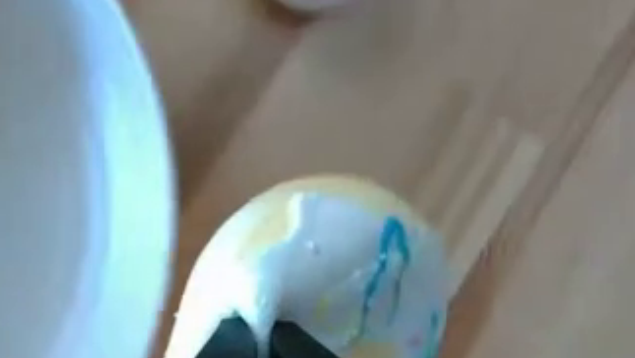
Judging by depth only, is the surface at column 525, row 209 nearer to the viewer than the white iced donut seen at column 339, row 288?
no
